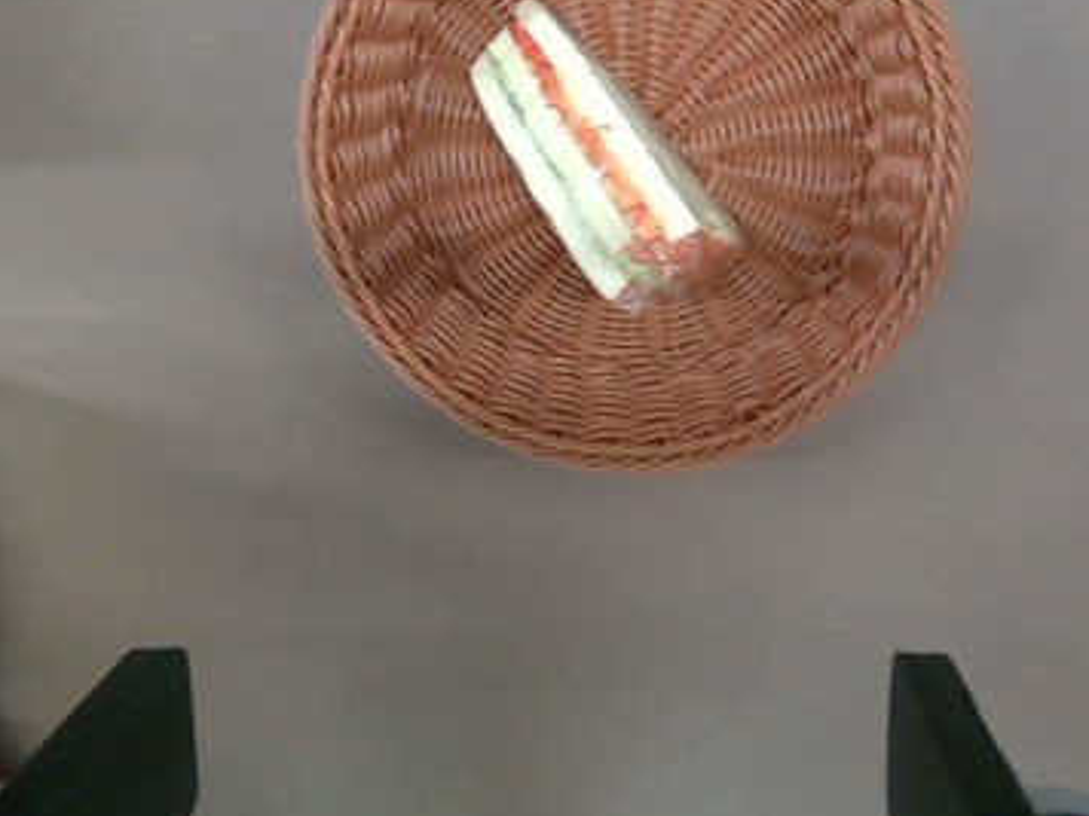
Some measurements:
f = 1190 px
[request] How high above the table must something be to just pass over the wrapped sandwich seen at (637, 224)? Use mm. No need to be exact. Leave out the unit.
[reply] 131
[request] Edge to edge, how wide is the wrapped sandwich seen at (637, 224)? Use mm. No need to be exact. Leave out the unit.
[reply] 57
